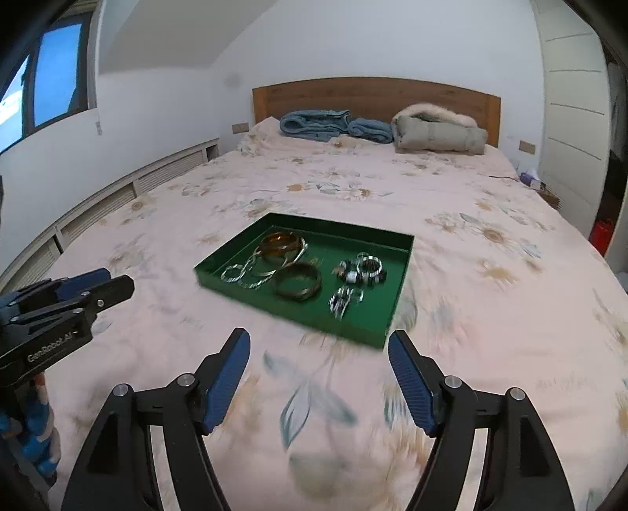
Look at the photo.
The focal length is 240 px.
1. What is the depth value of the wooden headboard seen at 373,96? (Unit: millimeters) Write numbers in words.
One thousand three hundred thirty-five millimetres.
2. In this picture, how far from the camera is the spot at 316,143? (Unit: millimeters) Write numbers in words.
One thousand two hundred sixty-two millimetres.
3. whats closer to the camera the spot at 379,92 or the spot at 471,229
The spot at 471,229.
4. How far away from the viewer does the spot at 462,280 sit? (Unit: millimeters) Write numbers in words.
Three hundred thirty millimetres.
